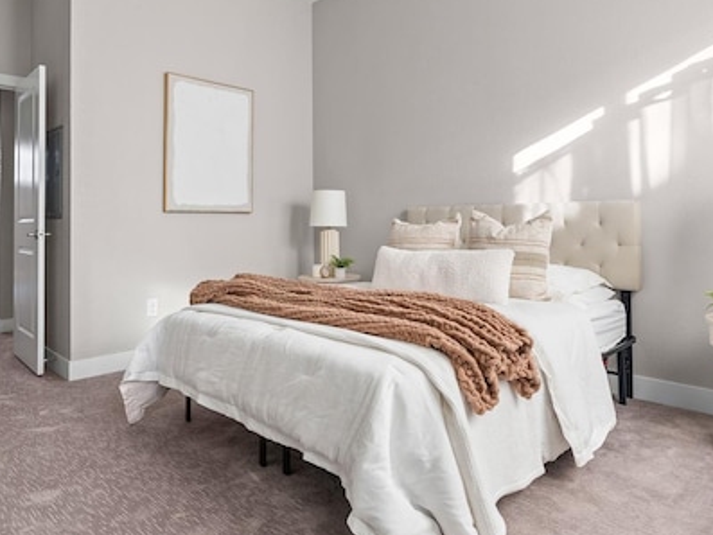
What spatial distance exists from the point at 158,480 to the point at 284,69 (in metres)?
3.72

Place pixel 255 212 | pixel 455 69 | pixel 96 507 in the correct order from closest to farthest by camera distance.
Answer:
pixel 96 507
pixel 455 69
pixel 255 212

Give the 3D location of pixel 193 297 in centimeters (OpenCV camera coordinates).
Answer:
(-88, 15, 293)

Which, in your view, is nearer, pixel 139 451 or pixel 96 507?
pixel 96 507

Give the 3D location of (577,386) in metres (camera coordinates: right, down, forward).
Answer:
(0.91, 0.49, 2.37)

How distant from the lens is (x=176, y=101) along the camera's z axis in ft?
13.2

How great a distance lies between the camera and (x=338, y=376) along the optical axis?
1791 millimetres

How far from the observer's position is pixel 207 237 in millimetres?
4348

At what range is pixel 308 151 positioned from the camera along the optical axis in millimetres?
5089

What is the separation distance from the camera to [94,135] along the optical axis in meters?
3.62

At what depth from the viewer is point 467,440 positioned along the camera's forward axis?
1.68m

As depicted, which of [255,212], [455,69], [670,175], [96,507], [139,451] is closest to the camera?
[96,507]

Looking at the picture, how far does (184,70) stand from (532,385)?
344 cm

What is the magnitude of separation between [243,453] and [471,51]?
3040mm

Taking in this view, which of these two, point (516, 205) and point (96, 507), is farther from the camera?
point (516, 205)

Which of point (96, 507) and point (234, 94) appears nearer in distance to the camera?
point (96, 507)

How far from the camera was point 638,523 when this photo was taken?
1974 millimetres

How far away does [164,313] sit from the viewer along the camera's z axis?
412 cm

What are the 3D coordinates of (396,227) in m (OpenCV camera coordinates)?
(0.25, -0.27, 3.62)

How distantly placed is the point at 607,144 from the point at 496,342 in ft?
6.33

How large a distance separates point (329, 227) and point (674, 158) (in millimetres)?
2617

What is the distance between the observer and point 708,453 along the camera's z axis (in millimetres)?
2565

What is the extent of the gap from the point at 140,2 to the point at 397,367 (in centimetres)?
348
